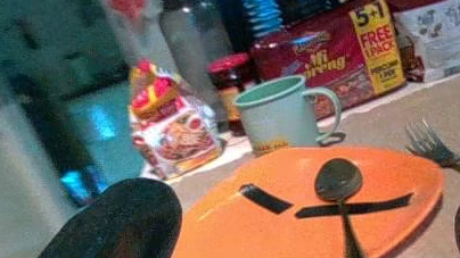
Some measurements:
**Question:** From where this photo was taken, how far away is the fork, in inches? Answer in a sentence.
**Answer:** From where the picture was taken, the fork is about 15.9 in away.

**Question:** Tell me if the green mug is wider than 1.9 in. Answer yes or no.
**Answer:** yes

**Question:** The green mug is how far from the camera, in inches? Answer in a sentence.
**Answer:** The distance between the camera and the green mug comes out to 18.8 in.

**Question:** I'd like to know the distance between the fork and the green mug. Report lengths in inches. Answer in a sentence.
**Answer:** The distance from the fork to the green mug is 6.5 in.

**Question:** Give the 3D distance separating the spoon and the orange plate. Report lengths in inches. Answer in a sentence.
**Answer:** The distance of the spoon from the orange plate is about 1.6 in.

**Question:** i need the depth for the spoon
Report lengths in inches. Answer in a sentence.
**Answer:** The estimated depth of the spoon from the camera is 13.9 in.

